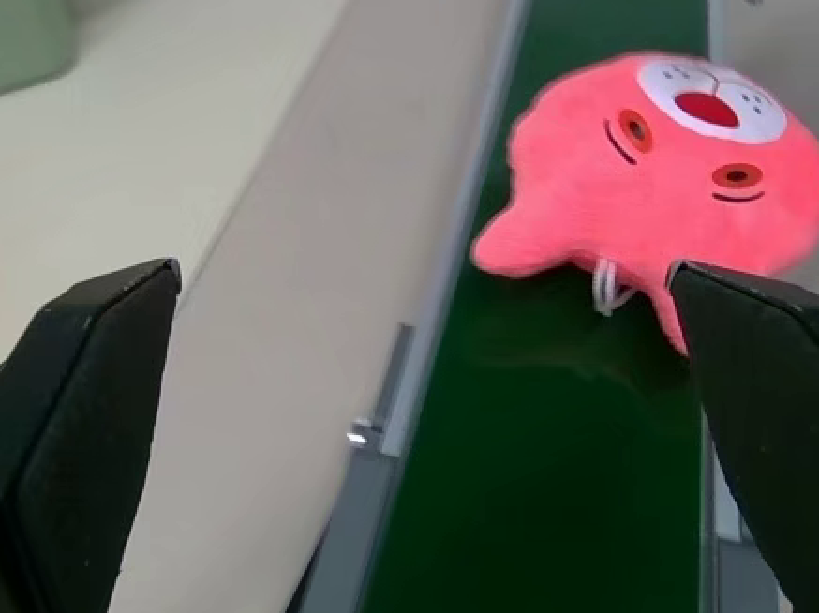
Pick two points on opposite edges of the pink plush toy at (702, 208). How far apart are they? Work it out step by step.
Physical span ~ 9.8 cm
Endpoints: (512, 131), (809, 252)
Span in pixels = sqrt((809 - 512)**2 + (252 - 131)**2) = 321 px
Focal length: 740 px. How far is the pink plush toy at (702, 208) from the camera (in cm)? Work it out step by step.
Depth = focal length * physical span / span in pixels = 740 * 9.8 / 321 = 22.6 cm
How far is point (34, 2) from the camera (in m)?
0.444
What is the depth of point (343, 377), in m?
0.307
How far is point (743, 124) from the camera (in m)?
0.221
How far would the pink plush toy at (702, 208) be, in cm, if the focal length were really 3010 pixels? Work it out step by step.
Depth = focal length * physical span / span in pixels = 3010 * 9.8 / 321 = 91.9 cm
